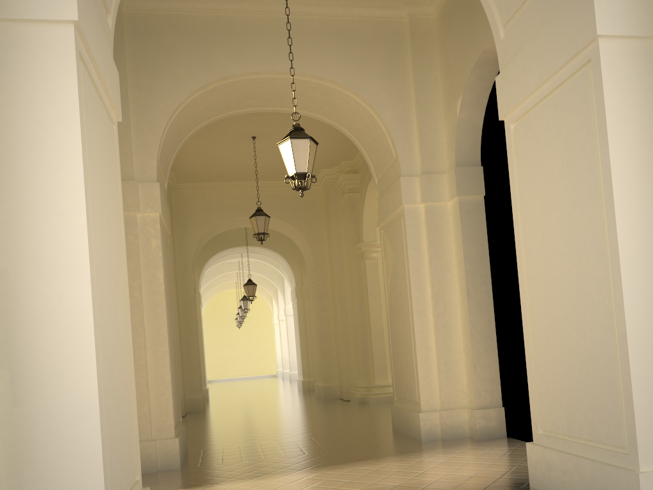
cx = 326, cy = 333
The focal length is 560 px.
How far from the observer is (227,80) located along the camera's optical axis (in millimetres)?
8277

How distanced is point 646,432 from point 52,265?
4.14 metres

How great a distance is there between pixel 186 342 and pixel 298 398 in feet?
13.6

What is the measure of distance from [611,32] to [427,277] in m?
4.68

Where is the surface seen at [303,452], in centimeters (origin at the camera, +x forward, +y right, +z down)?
(823, -34, 174)

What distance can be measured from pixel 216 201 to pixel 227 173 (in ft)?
3.85

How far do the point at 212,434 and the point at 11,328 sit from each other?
801 cm

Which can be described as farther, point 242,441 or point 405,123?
point 242,441

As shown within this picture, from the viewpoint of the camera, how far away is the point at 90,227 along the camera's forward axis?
3527 mm

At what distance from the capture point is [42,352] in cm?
330

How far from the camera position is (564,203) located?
15.1 feet

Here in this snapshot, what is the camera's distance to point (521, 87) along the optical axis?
5048mm

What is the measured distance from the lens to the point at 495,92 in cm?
774

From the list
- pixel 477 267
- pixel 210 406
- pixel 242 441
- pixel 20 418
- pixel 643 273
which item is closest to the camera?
pixel 20 418

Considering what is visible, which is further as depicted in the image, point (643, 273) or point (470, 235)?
point (470, 235)

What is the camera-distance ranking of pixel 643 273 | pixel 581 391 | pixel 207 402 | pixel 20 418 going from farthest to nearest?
pixel 207 402
pixel 581 391
pixel 643 273
pixel 20 418

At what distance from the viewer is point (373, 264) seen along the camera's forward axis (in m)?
15.0

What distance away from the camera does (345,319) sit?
15.9 m

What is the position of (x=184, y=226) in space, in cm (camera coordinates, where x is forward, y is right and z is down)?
(1624, -413, -314)

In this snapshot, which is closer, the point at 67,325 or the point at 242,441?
the point at 67,325

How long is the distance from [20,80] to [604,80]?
3.93 meters

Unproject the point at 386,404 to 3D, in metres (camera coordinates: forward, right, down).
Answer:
(13.97, 1.49, 1.77)

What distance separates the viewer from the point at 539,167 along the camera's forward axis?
4914 mm
